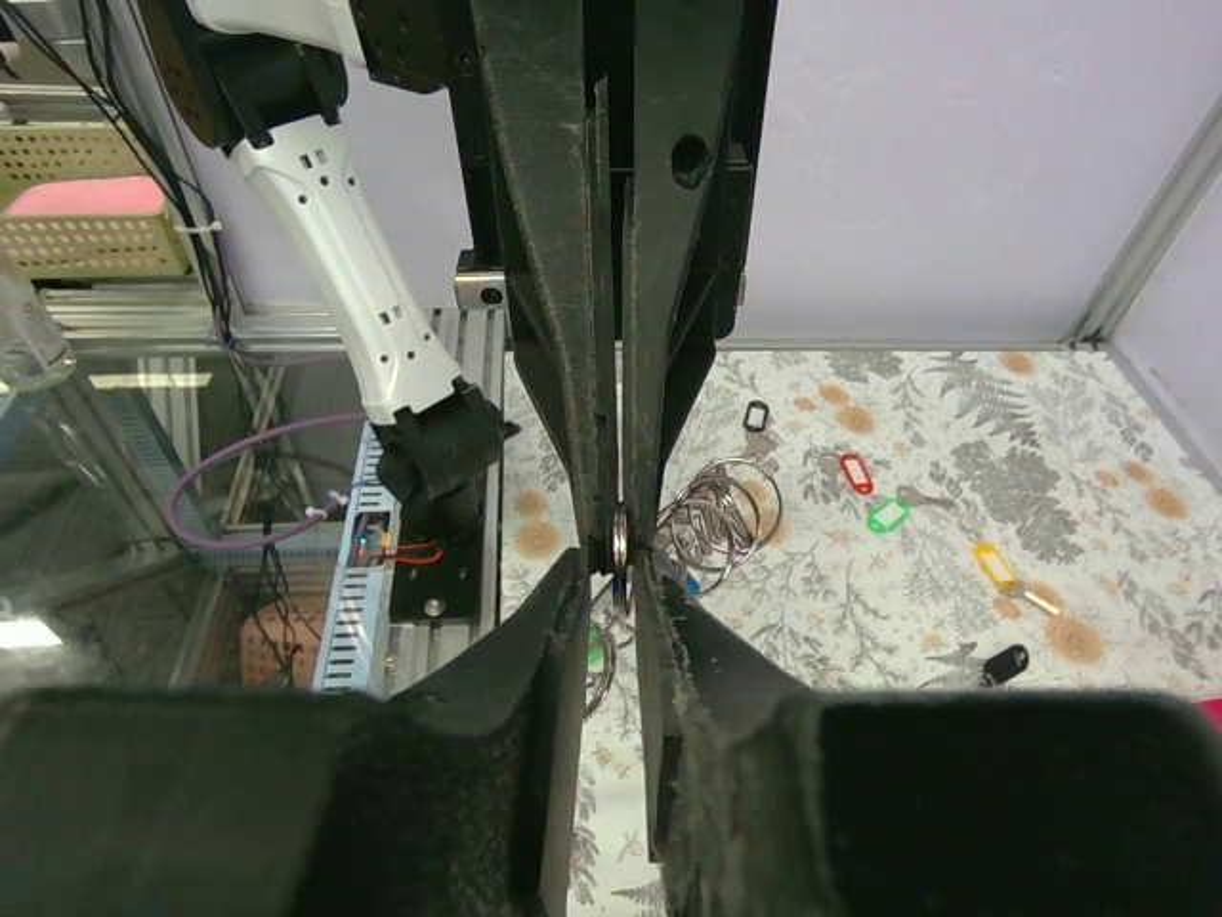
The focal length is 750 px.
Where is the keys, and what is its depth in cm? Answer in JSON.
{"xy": [856, 472], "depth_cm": 71.6}
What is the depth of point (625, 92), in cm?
14.4
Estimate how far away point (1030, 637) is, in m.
0.607
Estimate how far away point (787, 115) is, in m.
0.710
